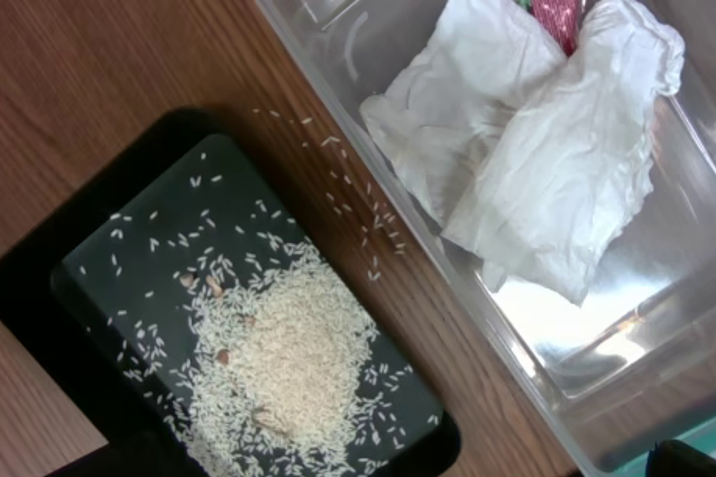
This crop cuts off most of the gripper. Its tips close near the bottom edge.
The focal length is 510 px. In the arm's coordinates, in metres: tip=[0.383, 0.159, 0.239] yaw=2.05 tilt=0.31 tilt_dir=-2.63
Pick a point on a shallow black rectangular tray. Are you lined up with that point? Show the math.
Shallow black rectangular tray: pixel (36, 289)
Where the gripper would land: (409, 279)
Gap right in the picture ~ -0.248 m
Gap up in the picture ~ -0.009 m
Picture right, in the arm's axes = (cos(yaw), sin(yaw)) = (cos(2.05), sin(2.05)) = (-0.461, 0.887)
Picture up, in the arm's axes = (-sin(yaw), cos(yaw)) = (-0.887, -0.461)
Move = gap right * picture right + gap up * picture up = -0.248 * (-0.461, 0.887) + (-0.009) * (-0.887, -0.461) = (0.122, -0.216) m
Target = tip + move = (0.383, 0.159) + (0.122, -0.216) = (0.505, -0.057) m
Distance to move = sqrt(0.122**2 + (-0.216)**2) = 0.248 m
Lined up (within 0.02 m)? 0.248 >= 0.02, so no
